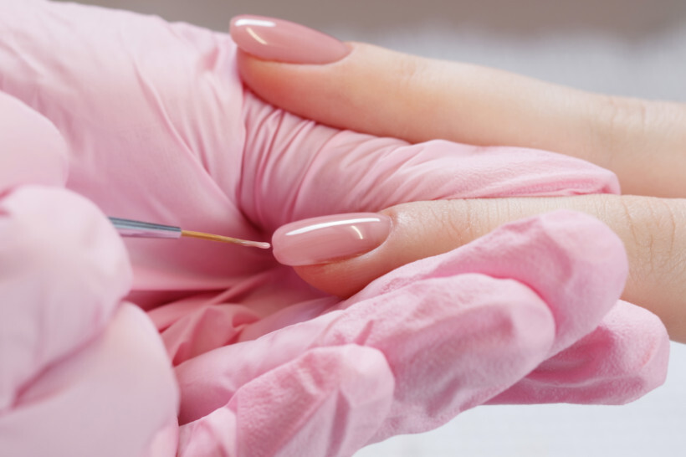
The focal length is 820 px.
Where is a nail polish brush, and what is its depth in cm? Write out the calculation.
Pixel: (173, 233)
Edge pixels: (113, 224), (268, 244)
Span in pixels = sqrt((268 - 113)^2 + (244 - 224)^2) = 156 px
True span ≈ 1.2 cm
Depth = focal length * true span / span in pixels = 820 * 1.2 / 156 = 6.3 cm
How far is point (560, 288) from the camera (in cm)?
5.3
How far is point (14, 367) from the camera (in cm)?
4.7
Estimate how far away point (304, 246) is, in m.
0.070
